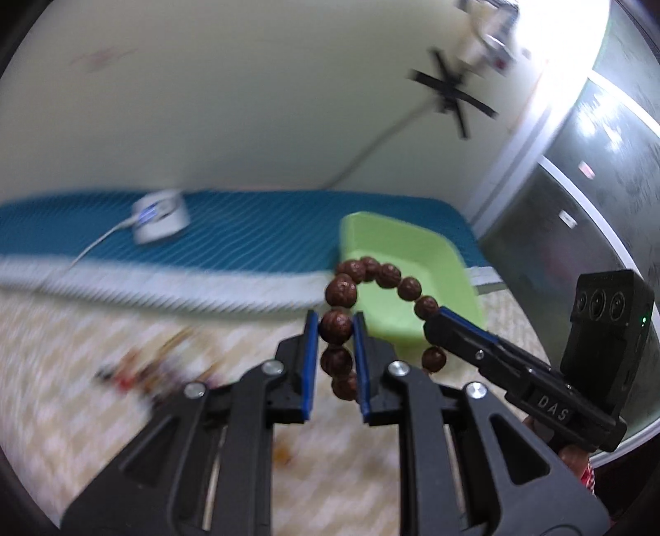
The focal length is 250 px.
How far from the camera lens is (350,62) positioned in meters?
0.25

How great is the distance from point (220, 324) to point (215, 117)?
0.24 meters

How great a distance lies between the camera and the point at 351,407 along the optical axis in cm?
20.4

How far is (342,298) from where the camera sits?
12.5cm

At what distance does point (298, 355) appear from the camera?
0.09 meters

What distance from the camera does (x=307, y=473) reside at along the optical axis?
0.15 m

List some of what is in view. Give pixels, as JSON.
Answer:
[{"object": "brown bead bracelet", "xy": [373, 270]}, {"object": "beige zigzag cloth", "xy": [103, 433]}]

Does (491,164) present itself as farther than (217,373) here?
Yes

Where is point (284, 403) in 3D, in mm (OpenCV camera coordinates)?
(-14, 42, 66)

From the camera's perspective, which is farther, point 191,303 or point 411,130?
point 411,130

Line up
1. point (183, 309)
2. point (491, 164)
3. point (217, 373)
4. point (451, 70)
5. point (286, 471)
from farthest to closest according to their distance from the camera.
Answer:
point (491, 164)
point (451, 70)
point (183, 309)
point (217, 373)
point (286, 471)

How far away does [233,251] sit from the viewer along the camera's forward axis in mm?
280

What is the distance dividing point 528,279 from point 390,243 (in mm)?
400

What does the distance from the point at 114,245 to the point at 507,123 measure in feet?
2.36

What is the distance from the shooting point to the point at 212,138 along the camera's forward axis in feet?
0.90

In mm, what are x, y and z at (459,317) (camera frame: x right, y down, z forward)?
(80, 36, 144)

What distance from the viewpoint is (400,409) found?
65 millimetres

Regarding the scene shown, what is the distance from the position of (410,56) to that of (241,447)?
1.354 ft
